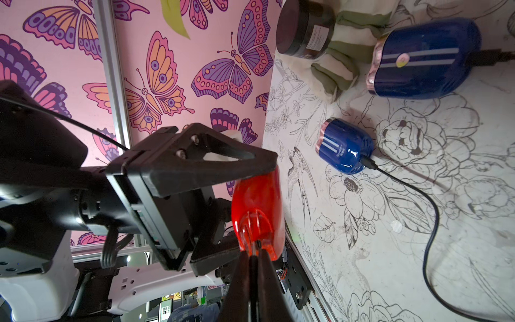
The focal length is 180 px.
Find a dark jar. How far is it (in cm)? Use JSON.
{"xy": [305, 28], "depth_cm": 24.6}
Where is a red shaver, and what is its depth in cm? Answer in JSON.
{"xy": [258, 206], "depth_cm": 10.5}
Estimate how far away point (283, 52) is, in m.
0.279
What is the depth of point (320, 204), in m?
0.304
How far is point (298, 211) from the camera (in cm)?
36.9
